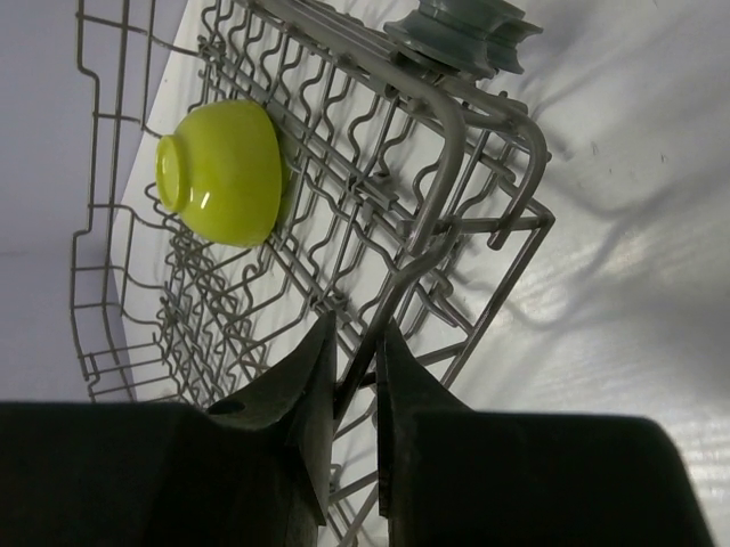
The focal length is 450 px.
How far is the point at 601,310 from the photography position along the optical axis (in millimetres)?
161

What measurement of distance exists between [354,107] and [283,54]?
8.9 centimetres

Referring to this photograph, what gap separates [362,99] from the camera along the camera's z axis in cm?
25.1

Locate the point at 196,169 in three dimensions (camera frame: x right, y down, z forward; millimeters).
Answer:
(-112, -65, 282)

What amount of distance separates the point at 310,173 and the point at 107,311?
699 mm

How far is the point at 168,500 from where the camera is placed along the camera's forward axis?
1.39 inches

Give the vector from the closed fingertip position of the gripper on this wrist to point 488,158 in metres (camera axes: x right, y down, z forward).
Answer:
(0.052, -0.064, 0.032)

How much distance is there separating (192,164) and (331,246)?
10.3 centimetres

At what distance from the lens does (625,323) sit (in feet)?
0.510

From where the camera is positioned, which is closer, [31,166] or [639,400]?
[639,400]

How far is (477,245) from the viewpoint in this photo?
0.199m

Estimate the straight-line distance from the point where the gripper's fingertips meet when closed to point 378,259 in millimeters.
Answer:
106

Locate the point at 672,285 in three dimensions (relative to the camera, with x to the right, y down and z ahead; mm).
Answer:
(97, 5, 144)

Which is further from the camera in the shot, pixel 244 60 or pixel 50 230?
pixel 50 230

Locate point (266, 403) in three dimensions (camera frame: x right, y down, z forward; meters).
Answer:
(-0.019, 0.023, 0.077)

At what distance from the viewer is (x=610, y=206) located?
6.12 inches

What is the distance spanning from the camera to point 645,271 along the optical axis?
0.149m

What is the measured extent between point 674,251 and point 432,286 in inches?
3.95

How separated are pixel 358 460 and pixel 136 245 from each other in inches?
21.57

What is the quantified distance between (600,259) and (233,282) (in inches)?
13.03

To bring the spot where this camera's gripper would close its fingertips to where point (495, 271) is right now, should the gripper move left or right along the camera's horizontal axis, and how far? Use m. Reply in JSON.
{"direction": "right", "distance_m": 0.058}

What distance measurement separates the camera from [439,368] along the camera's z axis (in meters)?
0.221

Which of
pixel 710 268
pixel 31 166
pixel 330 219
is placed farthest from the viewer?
pixel 31 166

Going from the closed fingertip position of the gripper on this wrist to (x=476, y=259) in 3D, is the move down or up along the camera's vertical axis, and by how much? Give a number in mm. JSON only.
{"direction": "up", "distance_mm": 24}

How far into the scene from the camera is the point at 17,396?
693 mm

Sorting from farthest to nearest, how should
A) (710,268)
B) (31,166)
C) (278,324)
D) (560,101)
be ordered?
(31,166)
(278,324)
(560,101)
(710,268)

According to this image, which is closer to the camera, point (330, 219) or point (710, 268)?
point (710, 268)
